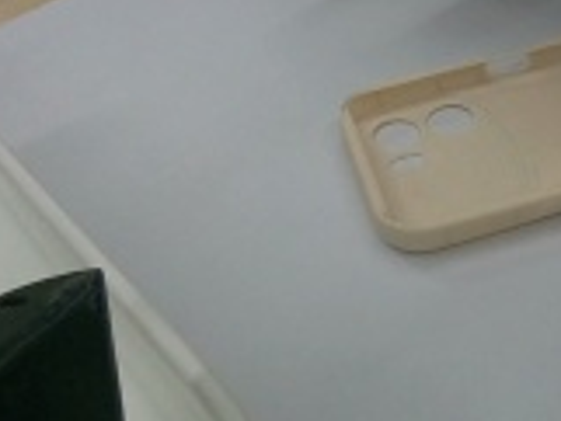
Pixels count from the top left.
**I'm trying to figure out if pixel [123, 1] or pixel [465, 415] is closer to the camera. Which?
[a] pixel [465, 415] [b] pixel [123, 1]**
[a]

**Report the point-to-point distance between pixel [50, 64] and pixel [130, 78].
[a] 5 cm [b] 2 cm [c] 3 cm**
[a]

**pixel [224, 419] vs pixel [130, 78], which is further away
[a] pixel [130, 78] [b] pixel [224, 419]**
[a]

**Between pixel [506, 273] and pixel [165, 276], how much farther out is the latter?
[a] 3 cm [b] 2 cm**
[a]

**What distance separates pixel [50, 64] from the camera?
[a] 76 cm [b] 27 cm [c] 53 cm [d] 38 cm**
[d]

**What is the direct line distance between pixel [165, 276] and pixel [123, 1]?
[a] 10 cm [b] 20 cm [c] 5 cm**
[b]

